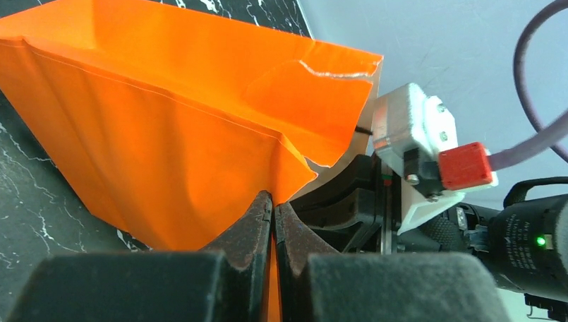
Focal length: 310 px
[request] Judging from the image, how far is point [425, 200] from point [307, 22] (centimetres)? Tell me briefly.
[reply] Point [425, 200] and point [307, 22] are 61.4 cm apart.
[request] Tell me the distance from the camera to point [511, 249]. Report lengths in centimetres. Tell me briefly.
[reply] Point [511, 249] appears at a camera distance of 17.0 cm.
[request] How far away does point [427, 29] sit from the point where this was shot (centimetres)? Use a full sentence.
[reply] From where the picture was taken, point [427, 29] is about 57.6 cm away.
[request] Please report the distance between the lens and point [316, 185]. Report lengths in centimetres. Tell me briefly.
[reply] The camera sees point [316, 185] at a depth of 24.5 cm.
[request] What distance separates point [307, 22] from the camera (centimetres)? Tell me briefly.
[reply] In camera coordinates, point [307, 22] has a depth of 68.5 cm.
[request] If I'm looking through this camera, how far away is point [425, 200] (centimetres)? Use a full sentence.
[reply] In this image, the depth of point [425, 200] is roughly 16.9 cm.
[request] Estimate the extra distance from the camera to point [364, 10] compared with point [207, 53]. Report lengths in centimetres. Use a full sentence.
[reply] The depth offset of point [364, 10] relative to point [207, 53] is 34.2 cm.
